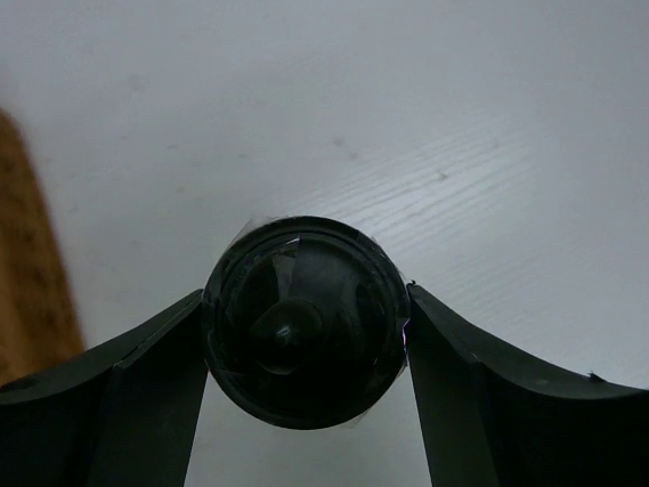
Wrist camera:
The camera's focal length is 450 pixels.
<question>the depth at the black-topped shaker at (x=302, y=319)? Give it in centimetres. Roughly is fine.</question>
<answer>About 11 centimetres</answer>
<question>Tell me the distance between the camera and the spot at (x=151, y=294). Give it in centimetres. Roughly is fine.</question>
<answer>About 28 centimetres</answer>
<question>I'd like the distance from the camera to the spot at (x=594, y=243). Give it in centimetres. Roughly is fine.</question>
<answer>About 26 centimetres</answer>
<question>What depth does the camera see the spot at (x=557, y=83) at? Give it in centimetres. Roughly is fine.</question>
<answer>About 28 centimetres</answer>
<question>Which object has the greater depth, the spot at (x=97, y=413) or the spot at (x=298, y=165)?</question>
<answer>The spot at (x=298, y=165)</answer>
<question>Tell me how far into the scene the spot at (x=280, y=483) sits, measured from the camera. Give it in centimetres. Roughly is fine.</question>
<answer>About 25 centimetres</answer>
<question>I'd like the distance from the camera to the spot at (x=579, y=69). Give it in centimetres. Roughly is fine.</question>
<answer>About 28 centimetres</answer>
